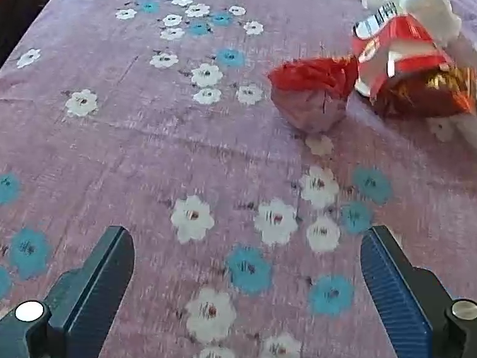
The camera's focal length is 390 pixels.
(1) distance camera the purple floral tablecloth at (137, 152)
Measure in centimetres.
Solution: I'd say 22.2 centimetres.
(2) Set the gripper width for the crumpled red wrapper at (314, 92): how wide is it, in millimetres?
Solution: Just about 50 millimetres.
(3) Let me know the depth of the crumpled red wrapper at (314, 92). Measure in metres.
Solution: It's about 0.220 metres away.
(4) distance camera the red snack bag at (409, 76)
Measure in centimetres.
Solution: I'd say 23.7 centimetres.
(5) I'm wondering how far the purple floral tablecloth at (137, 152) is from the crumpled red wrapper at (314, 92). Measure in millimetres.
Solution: It's about 108 millimetres.
